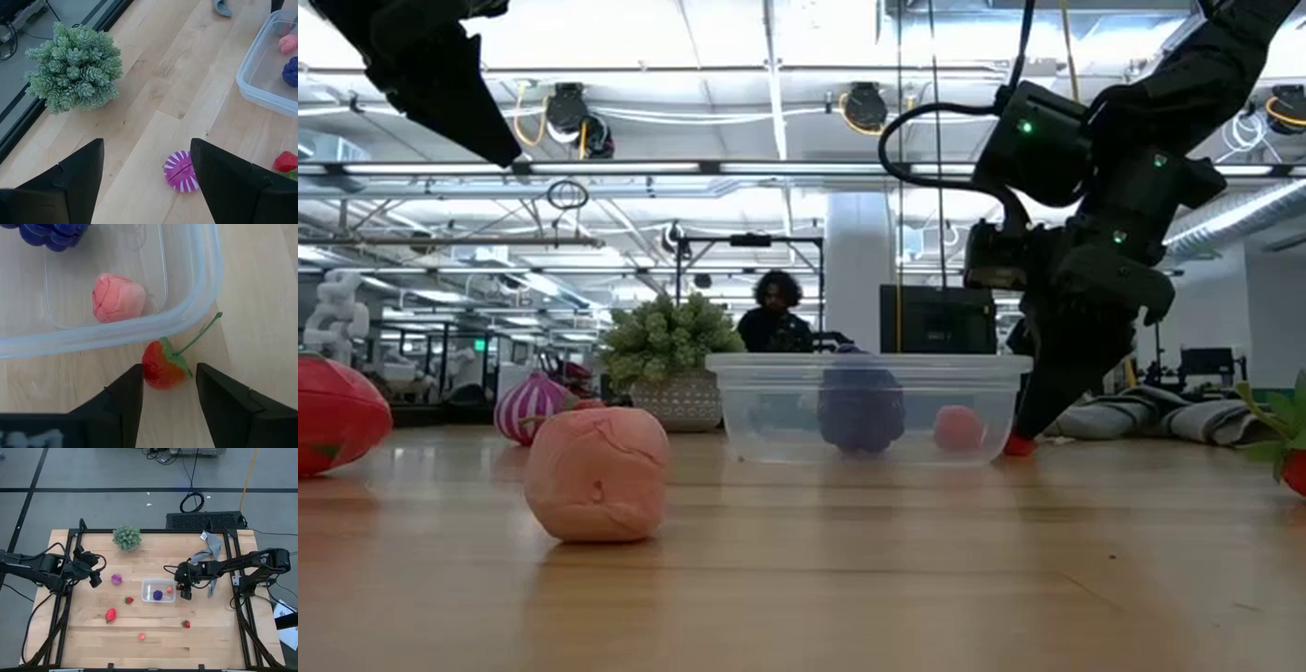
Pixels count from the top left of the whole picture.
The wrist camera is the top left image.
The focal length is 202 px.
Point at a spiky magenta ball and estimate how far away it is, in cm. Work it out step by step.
Position in the image: (181, 171)
Edges: (173, 154), (184, 192)
Apparent size = sqrt((184 - 173)**2 + (192 - 154)**2) = 40 px
Actual size ~ 5.0 cm
Depth = focal length * actual size / apparent size = 202 * 5.0 / 40 = 25.2 cm
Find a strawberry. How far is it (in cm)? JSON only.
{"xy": [291, 163], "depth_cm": 24.6}
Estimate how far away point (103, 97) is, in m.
0.306
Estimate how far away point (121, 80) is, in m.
0.397
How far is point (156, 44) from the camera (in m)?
0.422
